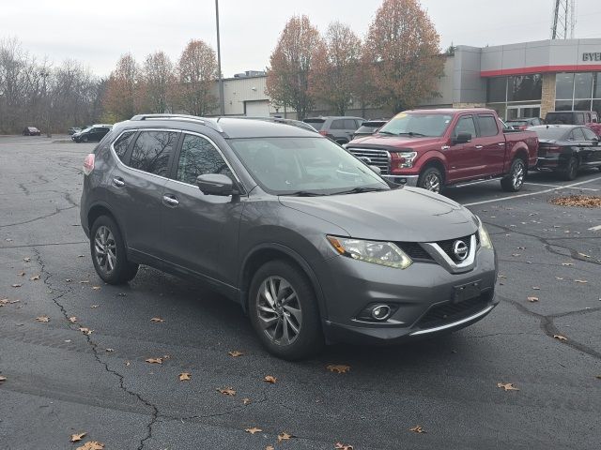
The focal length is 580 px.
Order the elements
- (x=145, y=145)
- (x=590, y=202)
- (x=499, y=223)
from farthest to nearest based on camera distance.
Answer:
(x=590, y=202) > (x=499, y=223) > (x=145, y=145)

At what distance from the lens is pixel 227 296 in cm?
494

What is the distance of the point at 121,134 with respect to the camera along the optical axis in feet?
21.2

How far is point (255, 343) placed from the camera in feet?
15.8

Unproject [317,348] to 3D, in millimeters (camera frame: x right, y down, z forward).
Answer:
(129, 918, 4293)

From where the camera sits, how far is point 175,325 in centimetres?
523

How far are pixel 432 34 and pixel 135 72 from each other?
41698mm

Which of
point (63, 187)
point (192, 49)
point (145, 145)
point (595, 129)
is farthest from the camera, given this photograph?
point (192, 49)

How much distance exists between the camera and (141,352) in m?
4.64

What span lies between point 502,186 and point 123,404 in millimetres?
12855

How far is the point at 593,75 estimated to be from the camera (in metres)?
39.4

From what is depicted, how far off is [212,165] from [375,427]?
2.68 meters

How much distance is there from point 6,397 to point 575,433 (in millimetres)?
3646

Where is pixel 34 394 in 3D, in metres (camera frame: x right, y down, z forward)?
(-1.81, 1.15, 3.92)

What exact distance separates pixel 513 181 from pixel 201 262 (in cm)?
1135

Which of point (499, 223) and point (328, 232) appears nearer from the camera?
point (328, 232)

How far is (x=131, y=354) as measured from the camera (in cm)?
459

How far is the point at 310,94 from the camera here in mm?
48500

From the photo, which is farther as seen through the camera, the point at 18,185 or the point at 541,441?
the point at 18,185

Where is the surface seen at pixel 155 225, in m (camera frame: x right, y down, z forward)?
(-1.40, 0.00, 5.55)

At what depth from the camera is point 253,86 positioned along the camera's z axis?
58844 millimetres

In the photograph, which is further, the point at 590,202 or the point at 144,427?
the point at 590,202

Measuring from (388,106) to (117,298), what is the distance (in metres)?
40.6
